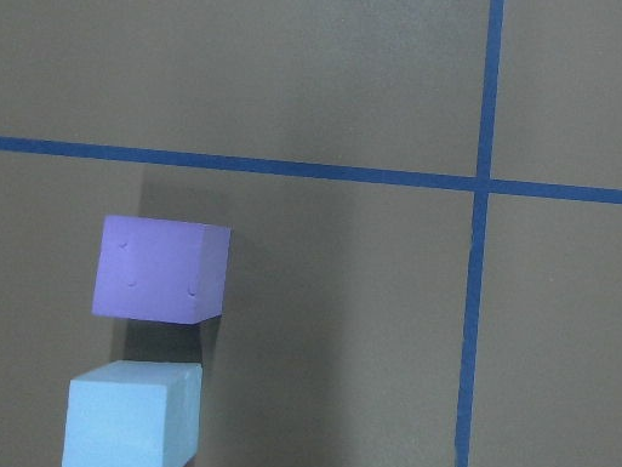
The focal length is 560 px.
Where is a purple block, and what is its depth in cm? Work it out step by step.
Location: (160, 267)
Opposite edges: (98, 264), (225, 277)
Span in pixels = sqrt((225 - 98)^2 + (277 - 264)^2) = 128 px
True span ≈ 8.0 cm
Depth = focal length * true span / span in pixels = 560 * 8.0 / 128 = 35.0 cm
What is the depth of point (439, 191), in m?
0.401
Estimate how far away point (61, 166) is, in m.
0.402
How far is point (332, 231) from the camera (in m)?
0.398
